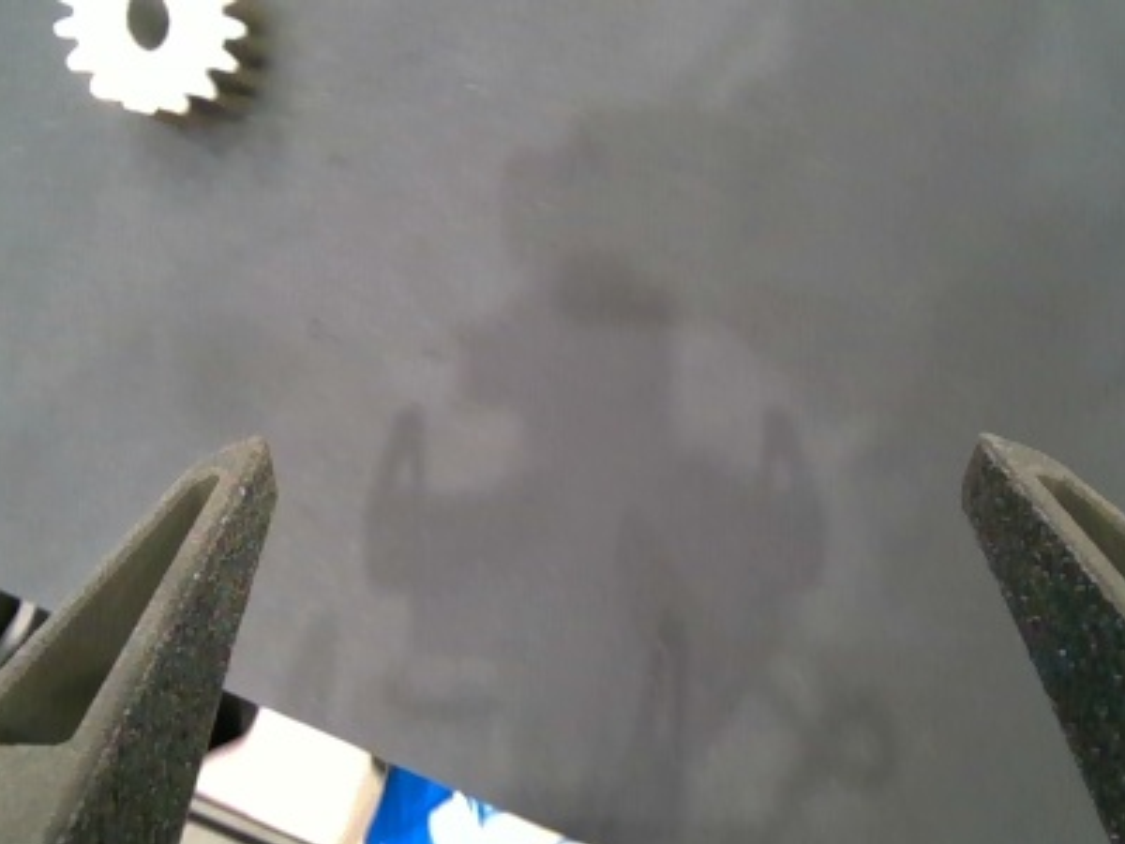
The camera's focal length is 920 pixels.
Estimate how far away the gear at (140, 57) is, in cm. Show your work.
Actual span ≈ 4.0 cm
Endpoints: (68, 57), (237, 57)
Span in the image = 237 - 68 = 169 px
Depth = focal length × actual span / span in the image = 920 × 4.0 / 169 = 21.8 cm
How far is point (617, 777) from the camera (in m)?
0.283
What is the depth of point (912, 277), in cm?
24.4
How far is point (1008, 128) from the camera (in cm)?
23.4
